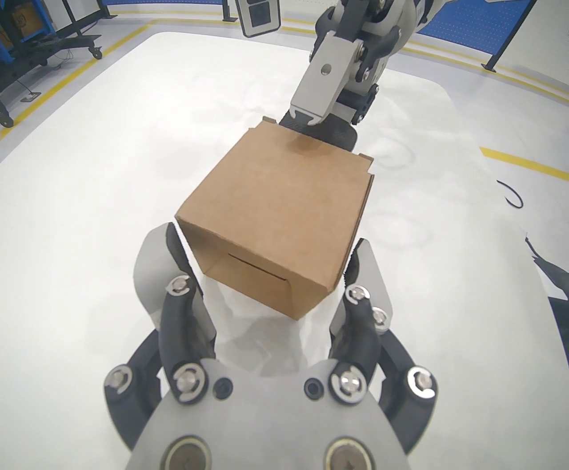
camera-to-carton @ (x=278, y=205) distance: 11 centimeters
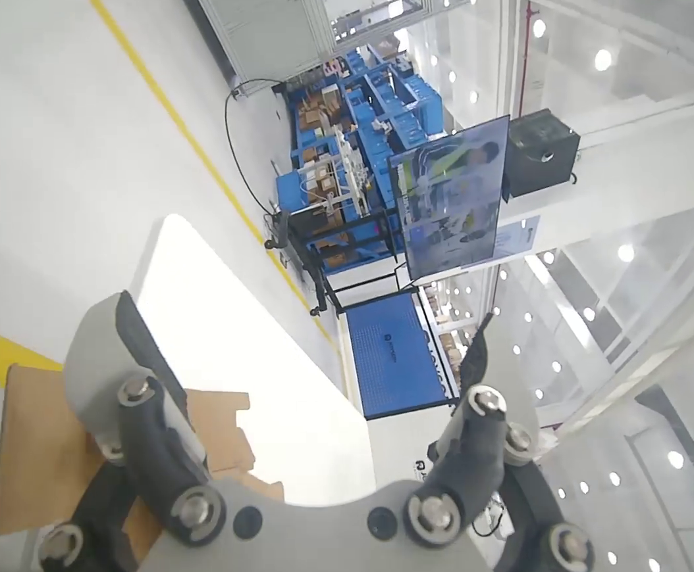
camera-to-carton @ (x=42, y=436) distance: 14 centimeters
